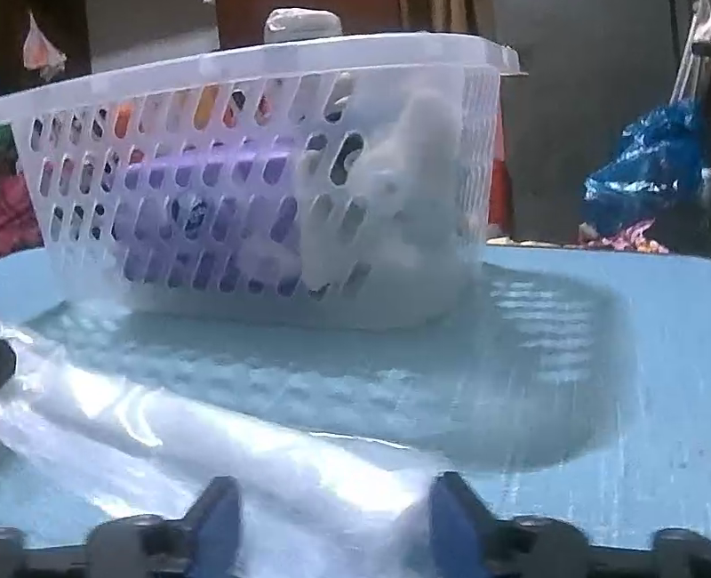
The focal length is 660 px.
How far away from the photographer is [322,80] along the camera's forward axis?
25.8cm

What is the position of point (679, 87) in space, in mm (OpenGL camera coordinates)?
(958, 611, -1749)

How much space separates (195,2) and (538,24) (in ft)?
5.439

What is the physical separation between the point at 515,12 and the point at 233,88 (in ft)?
8.452

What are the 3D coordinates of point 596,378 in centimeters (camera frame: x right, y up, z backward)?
(9.4, -3.3, -24.5)

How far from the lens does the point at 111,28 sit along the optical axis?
3.246 m

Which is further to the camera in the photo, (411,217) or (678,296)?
(678,296)

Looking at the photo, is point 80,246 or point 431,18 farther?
point 431,18

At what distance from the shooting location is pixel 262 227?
304 mm

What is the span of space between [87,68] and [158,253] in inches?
139.31

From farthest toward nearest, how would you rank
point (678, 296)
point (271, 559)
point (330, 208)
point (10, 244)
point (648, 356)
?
point (10, 244)
point (678, 296)
point (330, 208)
point (648, 356)
point (271, 559)

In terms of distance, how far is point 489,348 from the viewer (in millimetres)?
280

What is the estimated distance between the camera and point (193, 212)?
31.5 centimetres

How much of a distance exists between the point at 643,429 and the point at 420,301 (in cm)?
12.7

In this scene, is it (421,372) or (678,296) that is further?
(678,296)

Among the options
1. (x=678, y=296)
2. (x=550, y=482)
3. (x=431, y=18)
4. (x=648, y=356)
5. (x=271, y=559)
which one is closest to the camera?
(x=271, y=559)

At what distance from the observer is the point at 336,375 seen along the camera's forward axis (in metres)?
0.266

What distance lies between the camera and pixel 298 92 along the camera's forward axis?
0.867 ft

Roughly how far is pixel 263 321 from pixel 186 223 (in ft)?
0.202

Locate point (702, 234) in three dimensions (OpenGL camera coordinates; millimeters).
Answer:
(676, 116, -1172)

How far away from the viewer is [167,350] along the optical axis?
303 mm

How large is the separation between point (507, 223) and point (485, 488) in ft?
8.575

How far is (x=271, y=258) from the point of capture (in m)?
0.310
